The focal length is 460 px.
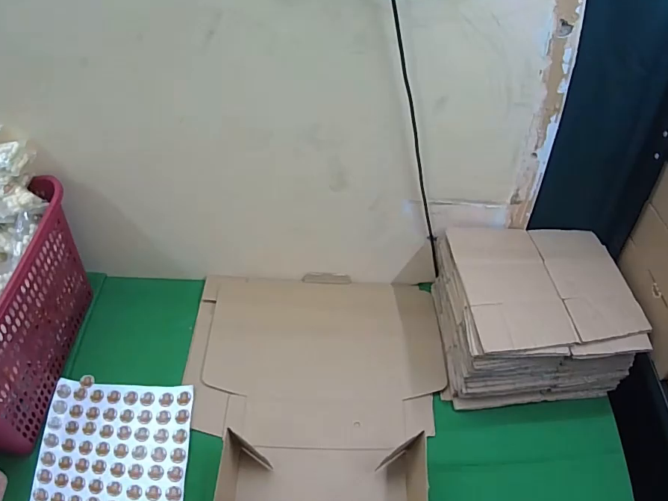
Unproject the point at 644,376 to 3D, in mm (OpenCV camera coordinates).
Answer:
(644, 241, 754)

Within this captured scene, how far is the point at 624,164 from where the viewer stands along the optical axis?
76.7cm

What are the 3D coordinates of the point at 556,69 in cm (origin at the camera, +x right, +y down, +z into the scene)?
(39.7, -31.6, 69.2)

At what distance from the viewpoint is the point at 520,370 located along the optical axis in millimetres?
772

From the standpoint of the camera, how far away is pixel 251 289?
101.9 centimetres

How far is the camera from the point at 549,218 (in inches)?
35.70

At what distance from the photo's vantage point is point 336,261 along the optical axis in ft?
3.36

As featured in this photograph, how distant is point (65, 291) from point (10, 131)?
1.203ft

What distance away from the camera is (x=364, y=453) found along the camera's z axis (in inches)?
29.95

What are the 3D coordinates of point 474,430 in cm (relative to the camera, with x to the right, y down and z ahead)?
(27.1, 33.2, 79.1)

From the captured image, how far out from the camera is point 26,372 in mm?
674

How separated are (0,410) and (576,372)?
41.97 inches

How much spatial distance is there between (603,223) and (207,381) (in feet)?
2.91

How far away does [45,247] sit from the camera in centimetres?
74.2

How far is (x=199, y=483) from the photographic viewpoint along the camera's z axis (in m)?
0.70

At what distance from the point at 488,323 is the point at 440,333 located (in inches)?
8.09
